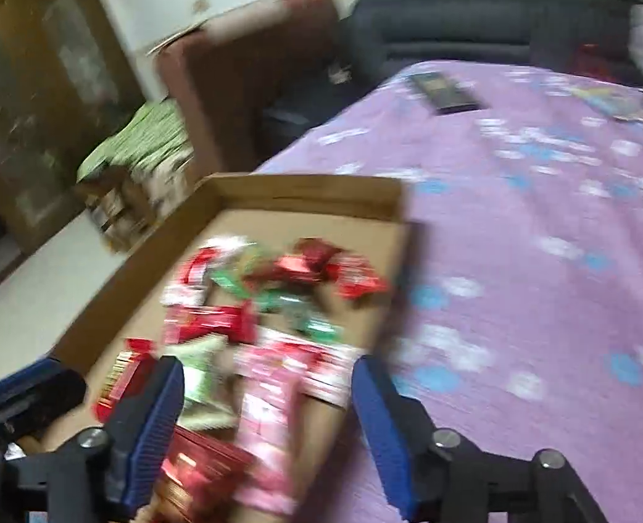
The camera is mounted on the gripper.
straight-line distance the spot at pixel x=59, y=60 to the green-and-white snack at pixel x=201, y=378 = 3.247 m
nearer of the green-and-white snack at pixel x=201, y=378 and the shallow cardboard tray at pixel x=316, y=189 = The green-and-white snack
depth reading for the spot at pixel x=456, y=312 = 0.238 m
